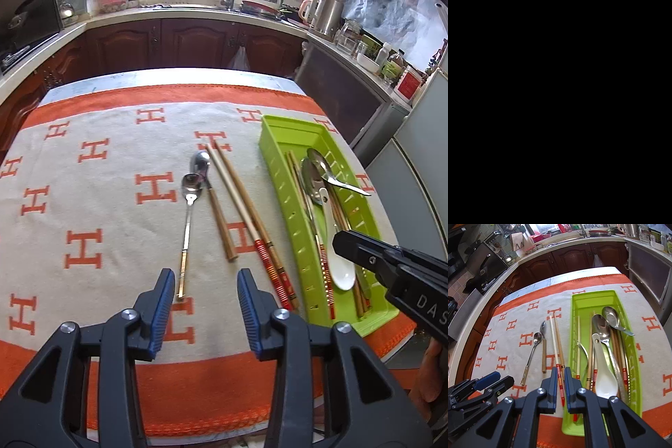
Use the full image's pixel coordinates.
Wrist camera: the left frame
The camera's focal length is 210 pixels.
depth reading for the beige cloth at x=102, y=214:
0.211m
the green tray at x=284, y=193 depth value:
0.240m
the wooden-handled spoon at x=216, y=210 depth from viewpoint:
0.235m
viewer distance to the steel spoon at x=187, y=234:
0.219m
